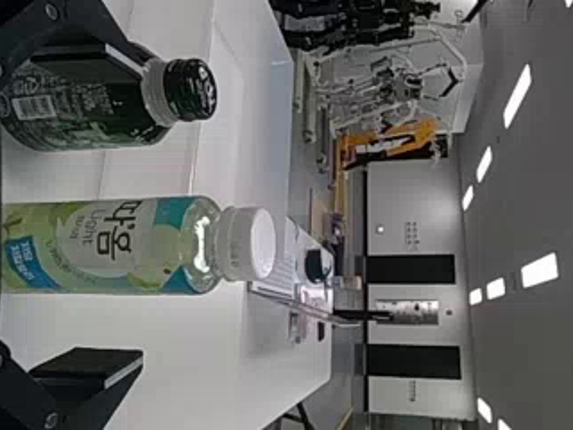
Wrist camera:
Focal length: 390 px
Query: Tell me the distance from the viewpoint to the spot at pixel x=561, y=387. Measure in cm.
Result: Close to 357.2 cm.
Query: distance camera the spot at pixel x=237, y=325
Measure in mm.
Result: It's 614 mm away.
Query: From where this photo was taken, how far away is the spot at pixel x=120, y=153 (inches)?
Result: I'd say 13.9 in.
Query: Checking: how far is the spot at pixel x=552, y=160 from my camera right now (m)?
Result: It's roughly 3.787 m from the lens.
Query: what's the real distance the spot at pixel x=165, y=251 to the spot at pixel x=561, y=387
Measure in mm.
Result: Around 4688 mm.
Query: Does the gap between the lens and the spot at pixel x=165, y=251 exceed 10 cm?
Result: yes
